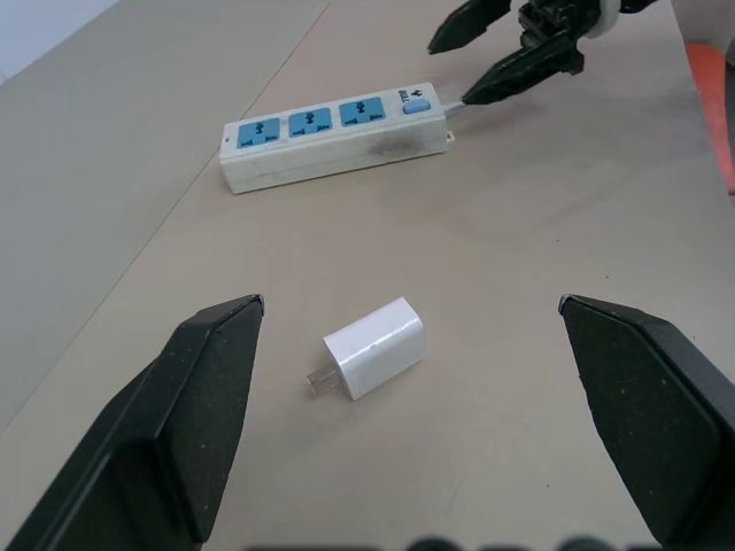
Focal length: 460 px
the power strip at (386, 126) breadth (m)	0.055
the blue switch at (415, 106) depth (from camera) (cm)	33.6
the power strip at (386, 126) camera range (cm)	33.4
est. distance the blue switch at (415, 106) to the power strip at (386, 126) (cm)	2.7
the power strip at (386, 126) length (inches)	6.7
